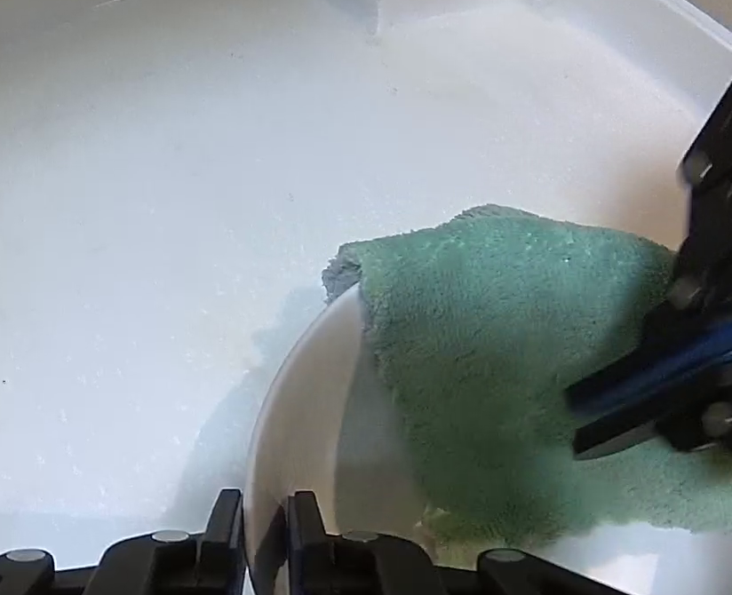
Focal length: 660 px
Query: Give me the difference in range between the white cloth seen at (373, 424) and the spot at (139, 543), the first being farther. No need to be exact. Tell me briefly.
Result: I can't spot any white cloth.
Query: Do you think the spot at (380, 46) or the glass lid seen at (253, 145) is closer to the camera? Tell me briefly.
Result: I can't see the glass lid here.
Query: Pick the nearer of the spot at (24, 29) and the green cloth seen at (502, 343). Tell me briefly.
Result: Should be the green cloth seen at (502, 343).
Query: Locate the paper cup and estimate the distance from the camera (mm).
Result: I don't see the paper cup anywhere in the frame.
